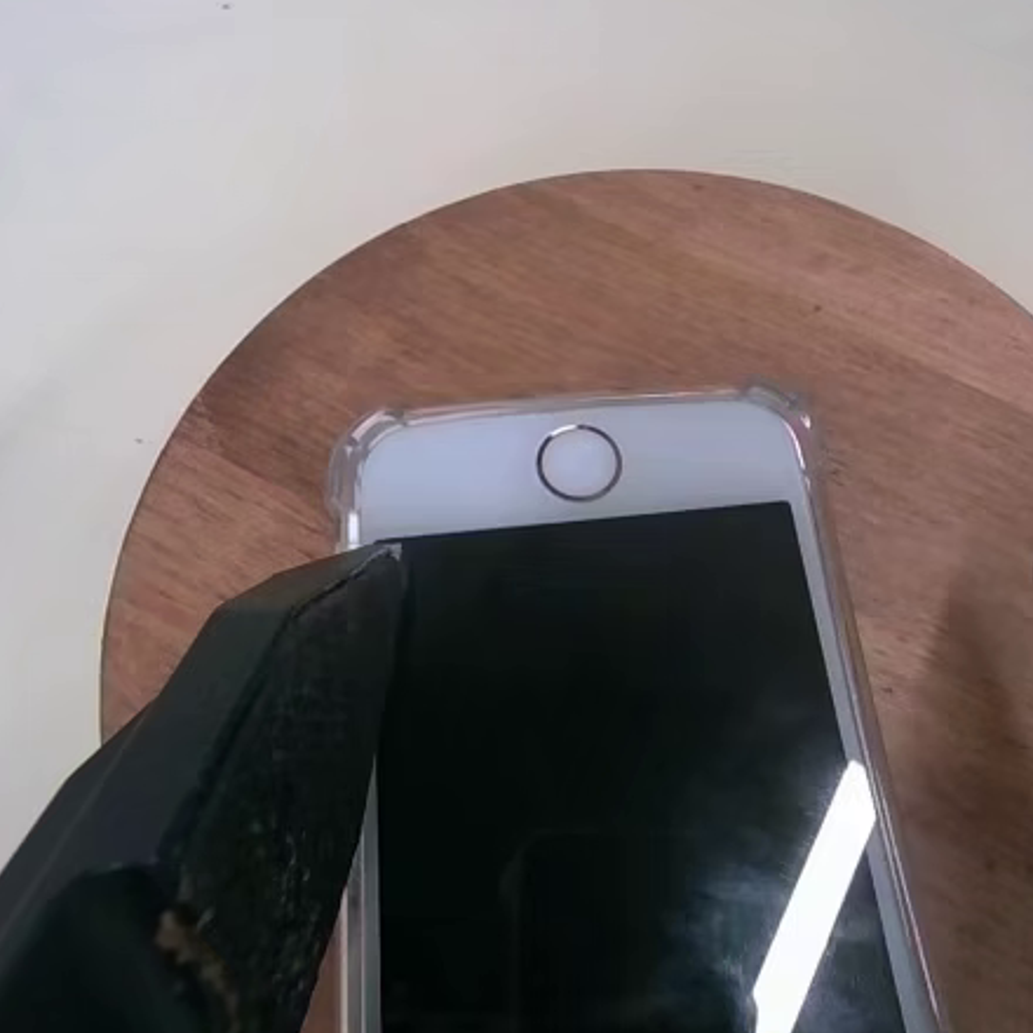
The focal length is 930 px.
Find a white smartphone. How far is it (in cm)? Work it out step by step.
Pixel: (630, 844)
Opposite edges: (385, 730), (871, 717)
Span in the image = sqrt((871 - 385)^2 + (730 - 717)^2) = 486 px
Real span ≈ 5.3 cm
Depth = focal length * real span / span in the image = 930 * 5.3 / 486 = 10.1 cm
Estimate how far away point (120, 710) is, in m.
0.10
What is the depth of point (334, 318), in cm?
13.0
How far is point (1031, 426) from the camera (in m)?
0.13
